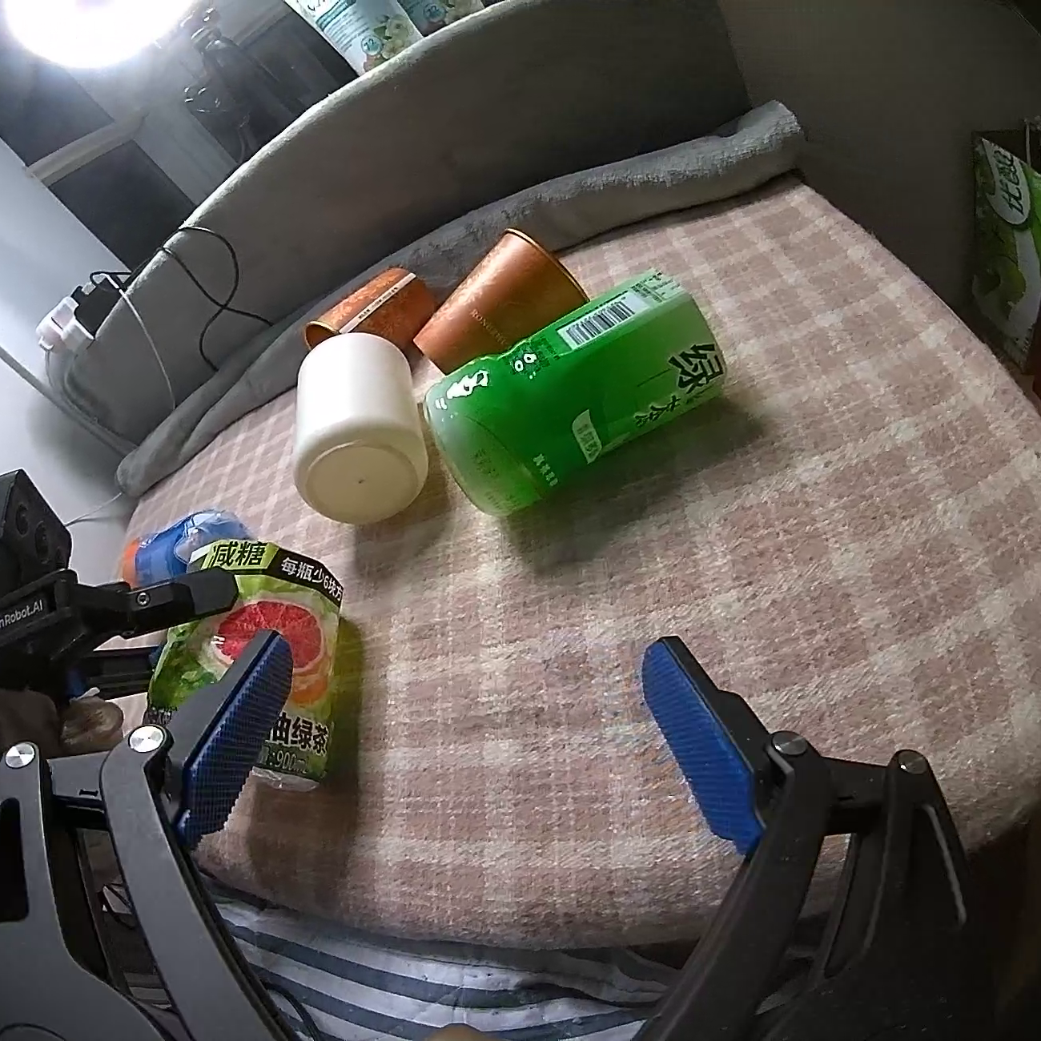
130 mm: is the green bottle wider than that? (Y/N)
N
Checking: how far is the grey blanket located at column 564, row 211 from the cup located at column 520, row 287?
~124 mm
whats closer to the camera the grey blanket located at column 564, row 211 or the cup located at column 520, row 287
the cup
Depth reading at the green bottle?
~175 mm
